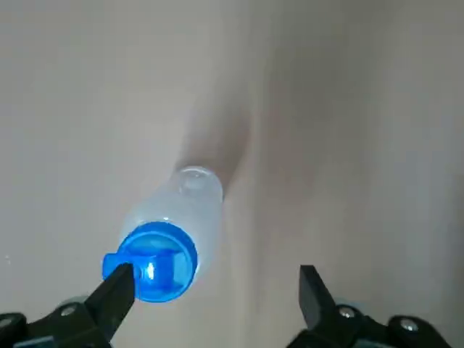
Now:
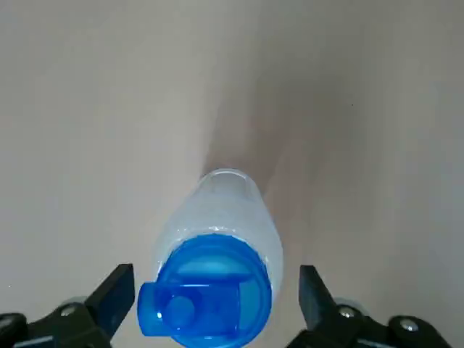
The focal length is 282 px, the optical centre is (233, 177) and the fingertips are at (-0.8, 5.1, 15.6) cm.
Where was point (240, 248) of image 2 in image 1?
[175, 231]
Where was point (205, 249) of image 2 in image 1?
[152, 231]
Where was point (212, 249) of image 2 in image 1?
[157, 231]
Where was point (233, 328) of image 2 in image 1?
[168, 284]
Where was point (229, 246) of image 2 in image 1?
[168, 230]
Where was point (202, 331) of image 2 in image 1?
[148, 286]
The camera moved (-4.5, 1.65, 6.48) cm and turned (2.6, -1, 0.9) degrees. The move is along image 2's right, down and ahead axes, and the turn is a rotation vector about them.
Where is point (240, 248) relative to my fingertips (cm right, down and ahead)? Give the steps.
In image 1: (175, 231)
Lens distortion: small
Corrected for the turn = (175, 231) rotated by (-2.6, 1, -0.9) degrees = (181, 245)
Disparity in x = 181 − 240 = -59 px
Pixels from centre = 181 − 233 = -52 px
Depth = (focal length × move right − pixels from centre × move ahead) / disparity = (282 × (-4.5) − (-52) × 6.48) / (-59) = (-1269 − (-336.96)) / (-59) = -932.04 / (-59) = 15.8 cm
Right of the camera = (x − centre x) × depth / focal length = (240 − 233) × 15.8 / 282 = 0.4 cm
Down from the camera = (y − centre y) × depth / focal length = (248 − 177) × 15.8 / 282 = 4.0 cm
From the fingertips = (right, down, depth) − fingertips = (0.4, 4.0, 15.8) − (-0.8, 5.1, 15.6) = (1.2, -1.1, 0.2) cm
Is that point where the fingertips would close? maybe
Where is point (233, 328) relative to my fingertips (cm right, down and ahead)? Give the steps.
In image 1: (168, 284)
Lens distortion: small
Corrected for the turn = (168, 284) rotated by (-2.6, 1, -0.9) degrees = (174, 299)
Disparity in x = 174 − 233 = -59 px
Pixels from centre = 174 − 233 = -59 px
Depth = (focal length × move right − pixels from centre × move ahead) / disparity = (282 × (-4.5) − (-59) × 6.48) / (-59) = (-1269 − (-382.32)) / (-59) = -886.68 / (-59) = 15.0 cm
Right of the camera = (x − centre x) × depth / focal length = (233 − 233) × 15.0 / 282 = 0.0 cm
Down from the camera = (y − centre y) × depth / focal length = (328 − 177) × 15.0 / 282 = 8.0 cm
From the fingertips = (right, down, depth) − fingertips = (0.0, 8.0, 15.0) − (-0.8, 5.1, 15.6) = (0.8, 2.9, -0.6) cm
Is that point where the fingertips would close? no
